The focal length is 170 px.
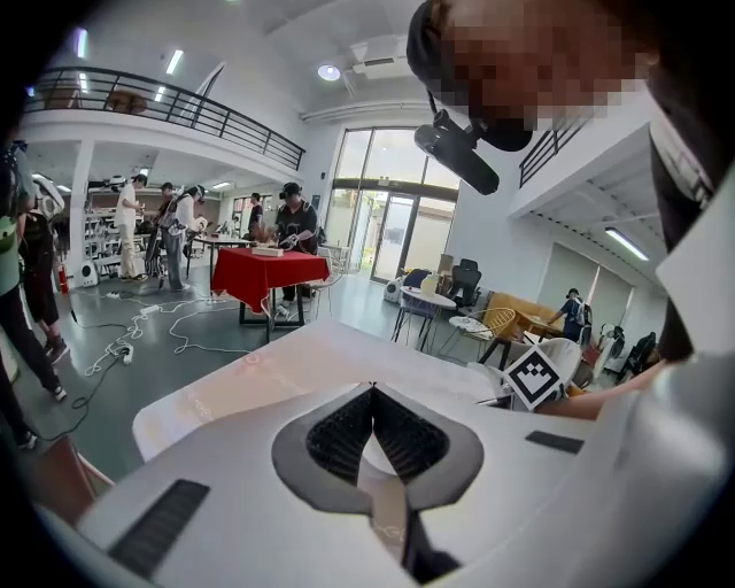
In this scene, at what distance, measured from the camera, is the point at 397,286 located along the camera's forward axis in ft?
10.339

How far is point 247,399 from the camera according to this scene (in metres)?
0.264

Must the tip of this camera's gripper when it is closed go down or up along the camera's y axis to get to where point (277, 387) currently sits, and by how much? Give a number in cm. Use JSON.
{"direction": "down", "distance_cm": 13.1}

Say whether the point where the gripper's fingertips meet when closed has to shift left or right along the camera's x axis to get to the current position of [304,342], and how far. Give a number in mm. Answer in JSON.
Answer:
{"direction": "left", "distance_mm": 200}

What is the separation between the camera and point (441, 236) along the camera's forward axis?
382.7 centimetres

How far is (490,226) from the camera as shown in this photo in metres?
3.174

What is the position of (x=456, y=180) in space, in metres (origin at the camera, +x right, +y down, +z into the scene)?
(1.995, -2.741, 3.373)

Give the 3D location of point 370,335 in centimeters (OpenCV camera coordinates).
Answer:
(-0.1, 13.0, 59.5)

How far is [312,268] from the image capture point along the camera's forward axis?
1483mm

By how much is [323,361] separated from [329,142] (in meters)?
5.905

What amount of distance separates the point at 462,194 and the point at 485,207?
575mm

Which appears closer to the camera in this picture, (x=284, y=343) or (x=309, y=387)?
(x=309, y=387)

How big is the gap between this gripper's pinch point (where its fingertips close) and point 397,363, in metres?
0.404

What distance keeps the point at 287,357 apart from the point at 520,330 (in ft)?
14.125

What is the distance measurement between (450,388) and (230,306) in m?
2.323

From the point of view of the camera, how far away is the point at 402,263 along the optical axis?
4.257 m

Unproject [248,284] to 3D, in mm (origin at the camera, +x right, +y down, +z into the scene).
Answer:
(-839, -99, 1060)

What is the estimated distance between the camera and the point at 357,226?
4.511 meters

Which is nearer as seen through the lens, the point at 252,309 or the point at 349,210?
the point at 252,309

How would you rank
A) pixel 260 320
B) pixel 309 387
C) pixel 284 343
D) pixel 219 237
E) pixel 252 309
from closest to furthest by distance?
pixel 309 387 < pixel 284 343 < pixel 252 309 < pixel 260 320 < pixel 219 237

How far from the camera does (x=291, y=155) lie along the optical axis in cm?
398.1

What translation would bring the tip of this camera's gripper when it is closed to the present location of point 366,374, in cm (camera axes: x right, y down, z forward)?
(-1.7, 13.8, 30.6)

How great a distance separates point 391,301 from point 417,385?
292.4cm

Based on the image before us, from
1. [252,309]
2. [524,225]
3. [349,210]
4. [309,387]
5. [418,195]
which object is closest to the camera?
[309,387]

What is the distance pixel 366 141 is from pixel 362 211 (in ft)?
6.883

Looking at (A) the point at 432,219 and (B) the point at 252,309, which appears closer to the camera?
(B) the point at 252,309

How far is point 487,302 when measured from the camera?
10.982ft
